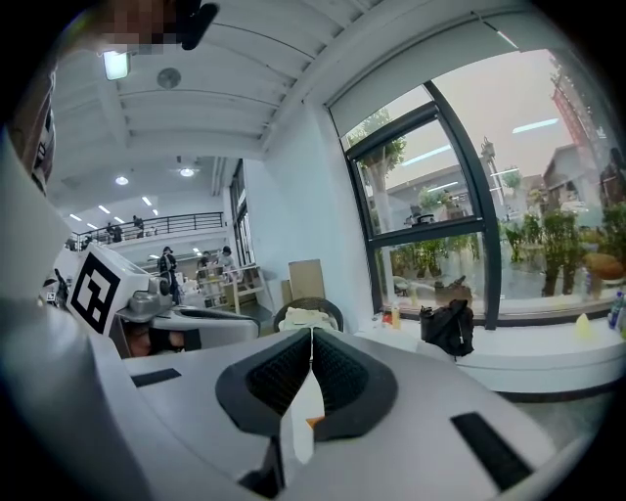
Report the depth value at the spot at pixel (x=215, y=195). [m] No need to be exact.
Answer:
6.0m
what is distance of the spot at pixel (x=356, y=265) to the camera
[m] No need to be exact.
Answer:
1.2m
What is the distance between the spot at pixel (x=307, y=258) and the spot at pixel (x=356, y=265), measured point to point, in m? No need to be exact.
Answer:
0.6m
